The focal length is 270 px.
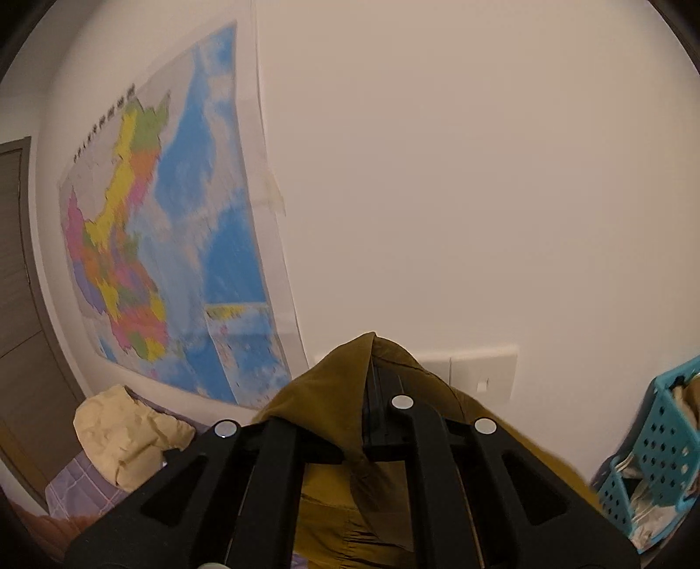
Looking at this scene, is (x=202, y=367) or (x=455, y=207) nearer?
(x=455, y=207)

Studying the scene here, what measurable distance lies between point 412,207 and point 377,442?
208 millimetres

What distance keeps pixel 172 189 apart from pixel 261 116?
0.170 m

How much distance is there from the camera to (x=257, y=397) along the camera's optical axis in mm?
365

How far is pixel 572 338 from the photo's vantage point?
0.227 m

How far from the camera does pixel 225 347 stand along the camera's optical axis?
0.348 metres

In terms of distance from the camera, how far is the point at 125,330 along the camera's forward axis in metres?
0.438

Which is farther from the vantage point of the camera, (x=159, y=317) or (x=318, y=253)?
(x=159, y=317)

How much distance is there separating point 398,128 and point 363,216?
9.1 centimetres

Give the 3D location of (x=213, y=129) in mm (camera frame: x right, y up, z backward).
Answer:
(-169, 192, -260)

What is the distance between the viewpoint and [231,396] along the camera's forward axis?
0.386 metres

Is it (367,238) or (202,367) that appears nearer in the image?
(367,238)

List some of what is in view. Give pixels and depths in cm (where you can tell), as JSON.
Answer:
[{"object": "cream garment", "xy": [127, 437]}, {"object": "bed", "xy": [66, 486]}, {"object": "white switch plate", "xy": [477, 372], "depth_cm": 26.4}, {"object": "coloured map", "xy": [175, 244], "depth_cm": 32.1}, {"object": "pale wall", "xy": [481, 175], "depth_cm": 21.1}, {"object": "teal perforated basket", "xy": [656, 437]}]

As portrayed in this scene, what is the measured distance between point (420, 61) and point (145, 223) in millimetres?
436

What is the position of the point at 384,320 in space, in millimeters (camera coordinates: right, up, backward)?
(34, -36, -274)

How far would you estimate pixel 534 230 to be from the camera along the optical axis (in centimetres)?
21.3

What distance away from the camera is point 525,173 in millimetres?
200

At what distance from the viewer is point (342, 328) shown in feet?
0.946
